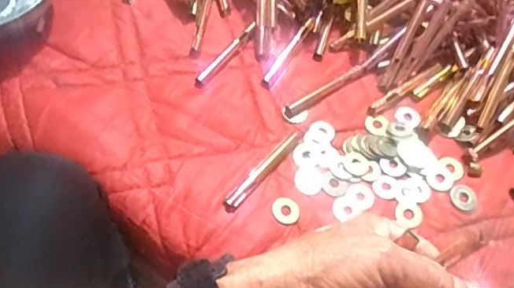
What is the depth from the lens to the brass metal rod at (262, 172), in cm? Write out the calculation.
Edges: (300, 132), (225, 209)
Actual size parallel to the image plane ≈ 8.8 cm
Size in the image = √((300 − 225)² + (209 − 132)²) = 107 px
Focal length ≈ 500 px
Distance = focal length × actual size ÷ size in the image = 500 × 8.8 ÷ 107 = 41.1 cm
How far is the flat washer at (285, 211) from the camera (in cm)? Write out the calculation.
Edges: (271, 211), (299, 211)
Actual size parallel to the image plane ≈ 2.3 cm
Size in the image = 299 − 271 = 28 px
Distance = focal length × actual size ÷ size in the image = 500 × 2.3 ÷ 28 = 41.1 cm
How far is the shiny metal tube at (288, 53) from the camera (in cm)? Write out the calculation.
Edges: (312, 17), (264, 86)
Actual size parallel to the image plane ≈ 8.0 cm
Size in the image = √((312 − 264)² + (86 − 17)²) = 84 px
Distance = focal length × actual size ÷ size in the image = 500 × 8.0 ÷ 84 = 47.6 cm
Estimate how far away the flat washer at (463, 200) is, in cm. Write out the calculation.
Edges: (463, 184), (463, 211)
Actual size parallel to the image plane ≈ 2.3 cm
Size in the image = 211 − 184 = 27 px
Distance = focal length × actual size ÷ size in the image = 500 × 2.3 ÷ 27 = 42.6 cm
